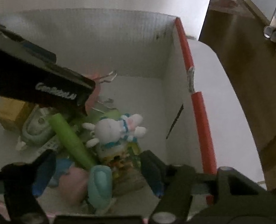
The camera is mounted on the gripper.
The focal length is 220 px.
Prompt: Which is farther out, the point at (269, 108) or the green tube at pixel (72, 141)?
Response: The point at (269, 108).

Prompt: Say the depth of the point at (80, 99). (in millimeters)
Response: About 129 mm.

Prompt: What depth does the camera see the yellow block at pixel (12, 110) at, in millimeters?
Response: About 221 mm.

Prompt: What's the range from the camera to the point at (76, 7), in millimeters?
Response: About 948 mm.

Prompt: For the log: distance between the point at (44, 176) and the green tube at pixel (72, 141), in millimeters?
Response: About 106 mm.

